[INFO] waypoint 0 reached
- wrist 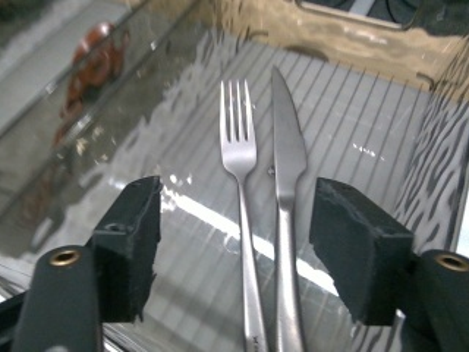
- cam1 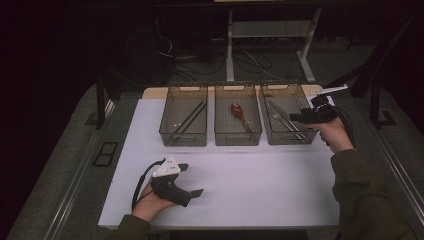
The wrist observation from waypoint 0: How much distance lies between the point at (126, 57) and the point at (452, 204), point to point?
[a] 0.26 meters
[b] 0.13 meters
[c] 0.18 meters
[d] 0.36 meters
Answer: c
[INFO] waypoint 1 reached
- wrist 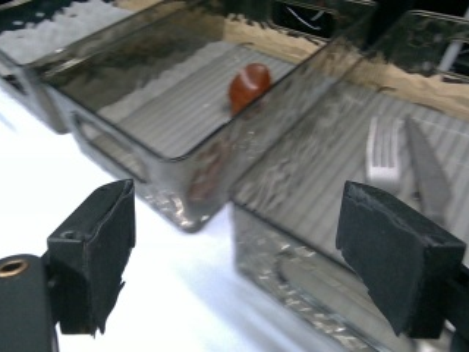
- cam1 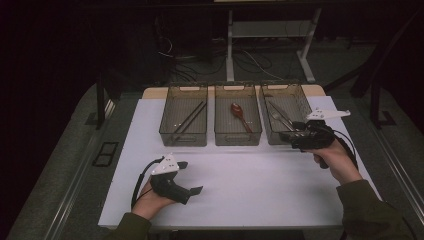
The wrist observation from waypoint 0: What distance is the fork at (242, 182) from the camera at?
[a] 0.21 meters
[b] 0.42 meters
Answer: a
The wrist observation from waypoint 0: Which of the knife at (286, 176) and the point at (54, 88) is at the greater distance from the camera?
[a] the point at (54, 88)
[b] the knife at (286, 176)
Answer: b
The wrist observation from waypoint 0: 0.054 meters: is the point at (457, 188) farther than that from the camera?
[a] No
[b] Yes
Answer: b
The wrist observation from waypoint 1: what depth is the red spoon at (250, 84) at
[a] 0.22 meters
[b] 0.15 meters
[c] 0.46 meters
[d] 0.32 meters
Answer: d
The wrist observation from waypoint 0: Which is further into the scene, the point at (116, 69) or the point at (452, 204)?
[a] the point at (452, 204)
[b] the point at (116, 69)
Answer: b
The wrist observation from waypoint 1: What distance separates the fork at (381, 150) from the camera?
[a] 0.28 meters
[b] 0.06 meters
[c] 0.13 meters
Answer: a
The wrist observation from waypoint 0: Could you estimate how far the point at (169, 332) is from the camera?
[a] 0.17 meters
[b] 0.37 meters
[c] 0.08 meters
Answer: a
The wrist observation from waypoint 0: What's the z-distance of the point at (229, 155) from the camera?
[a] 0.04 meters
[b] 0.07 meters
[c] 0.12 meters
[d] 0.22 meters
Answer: d
